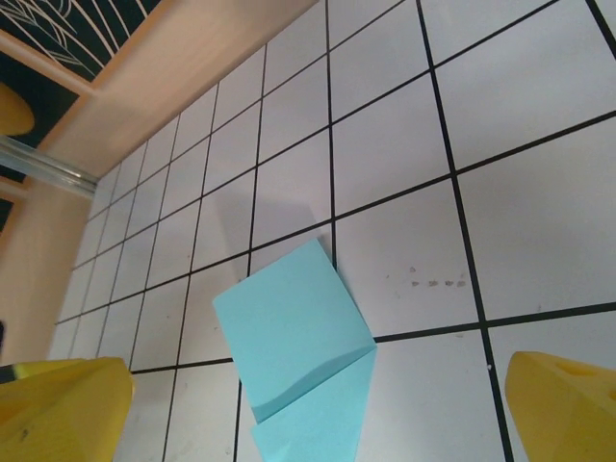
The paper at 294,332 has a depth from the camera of 28 centimetres.
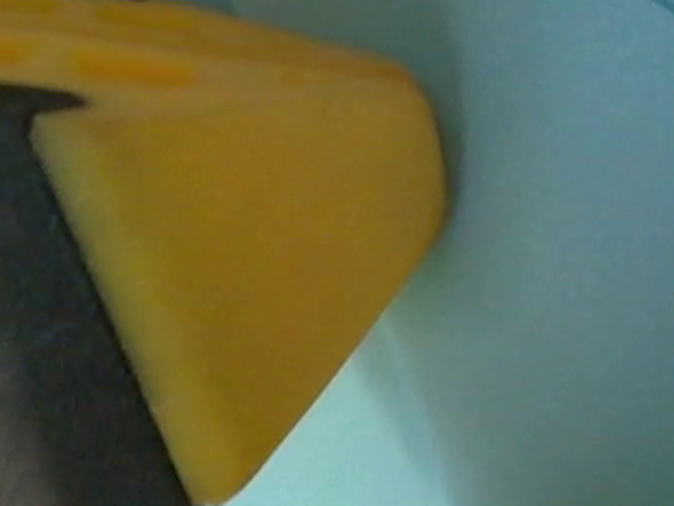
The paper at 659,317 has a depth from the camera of 8 centimetres.
